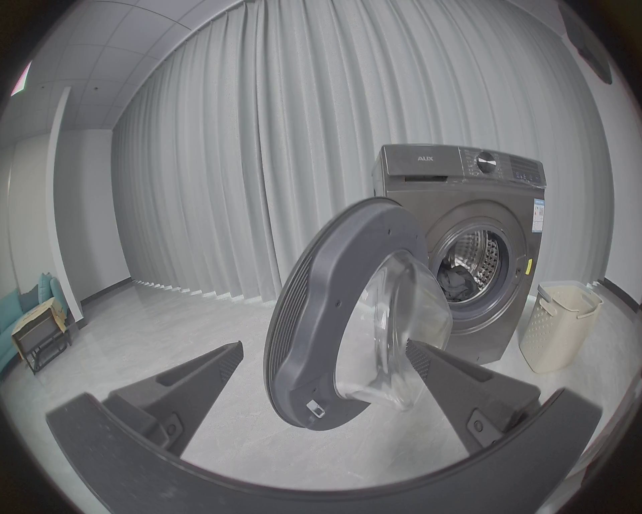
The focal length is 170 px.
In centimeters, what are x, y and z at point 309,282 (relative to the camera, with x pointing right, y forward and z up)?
(-1.1, 18.3, -2.7)

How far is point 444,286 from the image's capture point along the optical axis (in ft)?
1.88

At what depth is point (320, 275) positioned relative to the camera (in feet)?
0.58

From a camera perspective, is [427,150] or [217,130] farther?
[217,130]

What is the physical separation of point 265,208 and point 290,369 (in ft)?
3.40

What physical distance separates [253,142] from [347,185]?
2.181 ft

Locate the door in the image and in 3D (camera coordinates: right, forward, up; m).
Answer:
(335, 314), at (0.017, 0.184, -0.062)

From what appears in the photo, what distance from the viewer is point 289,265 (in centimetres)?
118.0

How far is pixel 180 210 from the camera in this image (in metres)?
1.32

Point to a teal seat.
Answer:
(9, 311)

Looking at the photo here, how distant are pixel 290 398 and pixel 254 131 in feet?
4.16

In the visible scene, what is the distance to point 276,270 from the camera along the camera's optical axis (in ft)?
3.83

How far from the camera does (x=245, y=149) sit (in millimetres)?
981

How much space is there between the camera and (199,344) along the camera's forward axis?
88.8 cm

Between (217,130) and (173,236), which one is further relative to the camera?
(173,236)

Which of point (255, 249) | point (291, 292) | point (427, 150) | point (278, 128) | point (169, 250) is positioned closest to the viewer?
point (291, 292)

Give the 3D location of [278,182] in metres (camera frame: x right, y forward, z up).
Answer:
(-0.259, 1.027, 0.466)

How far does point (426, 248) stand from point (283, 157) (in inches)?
38.23

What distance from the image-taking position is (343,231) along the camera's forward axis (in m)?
0.20
